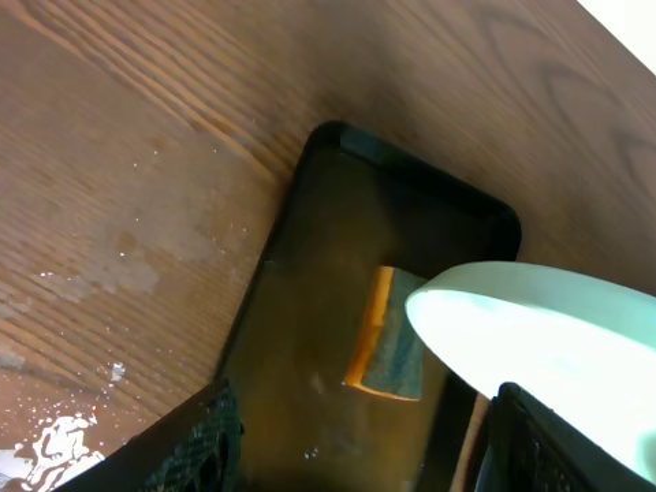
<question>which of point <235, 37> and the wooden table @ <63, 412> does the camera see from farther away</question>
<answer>Point <235, 37></answer>
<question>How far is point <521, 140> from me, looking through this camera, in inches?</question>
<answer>16.0 in</answer>
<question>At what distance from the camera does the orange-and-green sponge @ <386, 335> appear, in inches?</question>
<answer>12.6 in</answer>
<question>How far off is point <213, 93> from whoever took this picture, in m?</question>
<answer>0.335 m</answer>
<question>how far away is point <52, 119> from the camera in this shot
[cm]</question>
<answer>30.6 cm</answer>
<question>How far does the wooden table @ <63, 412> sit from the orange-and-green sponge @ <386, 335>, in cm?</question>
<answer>21.4 cm</answer>
